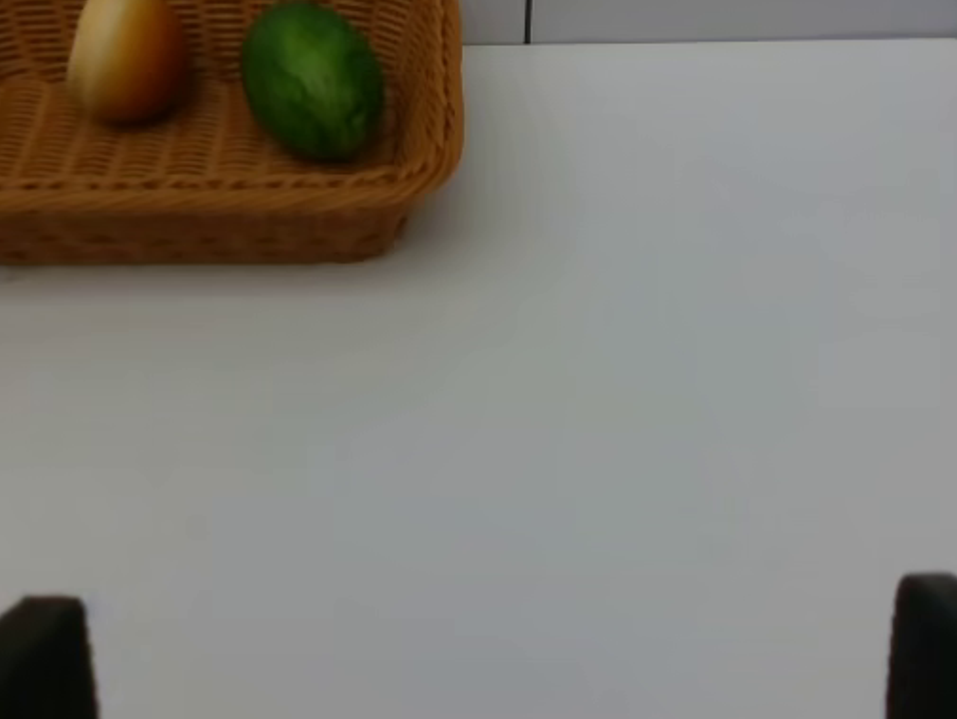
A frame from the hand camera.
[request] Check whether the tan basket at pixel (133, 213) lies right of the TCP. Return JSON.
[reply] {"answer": false}
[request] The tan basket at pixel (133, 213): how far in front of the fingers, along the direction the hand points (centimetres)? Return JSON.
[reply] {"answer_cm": 37.7}
